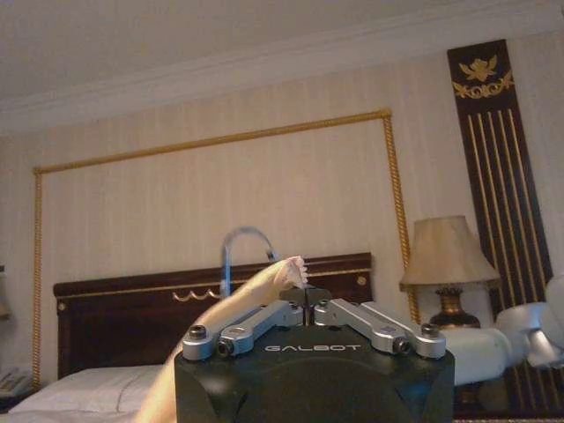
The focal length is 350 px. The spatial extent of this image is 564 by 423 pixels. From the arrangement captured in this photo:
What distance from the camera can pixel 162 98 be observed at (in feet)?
7.539

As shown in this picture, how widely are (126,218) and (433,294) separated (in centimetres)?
188.2

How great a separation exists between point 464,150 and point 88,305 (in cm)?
239.6

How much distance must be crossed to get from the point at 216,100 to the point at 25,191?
1.501m

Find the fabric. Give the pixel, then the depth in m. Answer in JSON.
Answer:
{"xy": [97, 389], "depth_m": 1.668}

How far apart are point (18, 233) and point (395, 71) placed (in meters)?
2.689

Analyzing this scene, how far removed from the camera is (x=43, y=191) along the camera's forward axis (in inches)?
93.85

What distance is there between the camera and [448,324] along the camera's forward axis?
5.044ft

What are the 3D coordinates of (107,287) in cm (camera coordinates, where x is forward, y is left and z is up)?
(212.6, 108.0, -44.2)

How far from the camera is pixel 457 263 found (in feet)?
4.882

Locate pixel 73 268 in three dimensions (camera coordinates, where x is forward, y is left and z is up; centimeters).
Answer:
(225.2, 137.0, -34.3)

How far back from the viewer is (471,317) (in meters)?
1.551

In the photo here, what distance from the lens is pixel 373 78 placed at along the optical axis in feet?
6.757

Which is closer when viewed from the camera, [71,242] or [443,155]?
[443,155]

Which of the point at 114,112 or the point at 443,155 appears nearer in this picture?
the point at 443,155

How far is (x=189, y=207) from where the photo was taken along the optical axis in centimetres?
216.0

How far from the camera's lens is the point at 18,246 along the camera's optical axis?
2361mm

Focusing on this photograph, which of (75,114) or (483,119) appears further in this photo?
(75,114)
